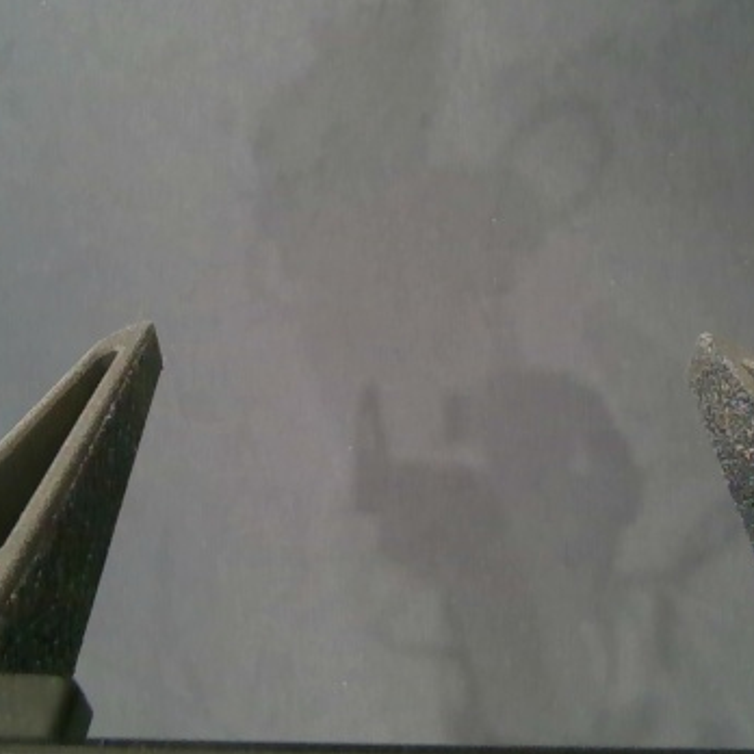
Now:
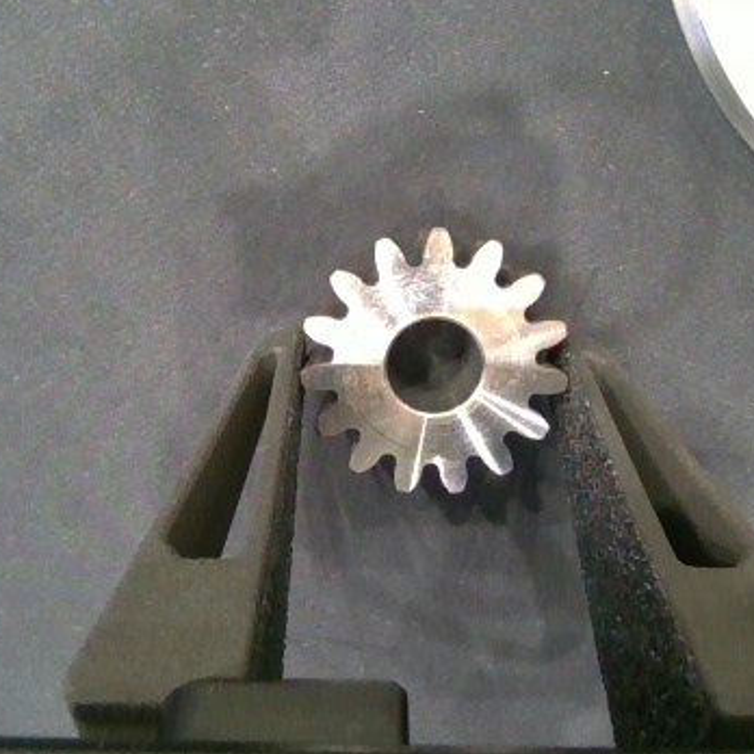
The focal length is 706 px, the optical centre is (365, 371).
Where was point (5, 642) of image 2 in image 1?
[600, 226]
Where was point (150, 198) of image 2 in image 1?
[747, 43]
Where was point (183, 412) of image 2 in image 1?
[727, 137]
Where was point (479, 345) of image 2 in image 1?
out of view
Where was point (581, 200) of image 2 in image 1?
out of view
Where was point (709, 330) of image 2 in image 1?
out of view
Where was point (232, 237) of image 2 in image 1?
out of view
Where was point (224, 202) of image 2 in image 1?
out of view
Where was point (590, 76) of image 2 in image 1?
out of view
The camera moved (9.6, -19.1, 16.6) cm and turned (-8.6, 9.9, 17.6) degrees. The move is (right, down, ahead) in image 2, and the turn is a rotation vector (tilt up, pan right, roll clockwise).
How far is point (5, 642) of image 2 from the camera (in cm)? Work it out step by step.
In image 1: (600, 226)
Lens distortion: small
Corrected for the turn = (600, 226) rotated by (8.6, -9.9, -17.6) degrees = (409, 72)
Shift in y = 72 - 642 = -570 px
Pixels from centre = 72 - 371 = -299 px
Depth = (focal length * move down - pixels from centre * move ahead) / shift = (706 * (-19.1) - (-299) * 16.6) / (-570) = (-13484.6 - (-4963.4)) / (-570) = -8521.2 / (-570) = 14.9 cm
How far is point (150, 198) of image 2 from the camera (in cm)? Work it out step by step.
In image 1: (747, 43)
Lens distortion: small
Corrected for the turn = (747, 43) rotated by (8.6, -9.9, -17.6) degrees = (498, -157)
Shift in y = -157 - 198 = -355 px
Pixels from centre = -157 - 371 = -528 px
Depth = (focal length * move down - pixels from centre * move ahead) / shift = (706 * (-19.1) - (-528) * 16.6) / (-355) = (-13484.6 - (-8764.8)) / (-355) = -4719.8 / (-355) = 13.3 cm
